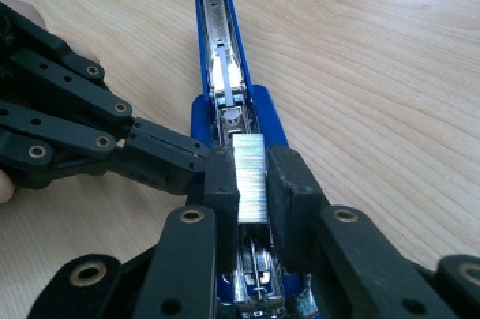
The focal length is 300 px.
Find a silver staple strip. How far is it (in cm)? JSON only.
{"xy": [246, 142], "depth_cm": 10.1}
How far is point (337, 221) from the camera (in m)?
0.066
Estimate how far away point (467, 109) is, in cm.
16.3
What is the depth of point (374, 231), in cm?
6.4
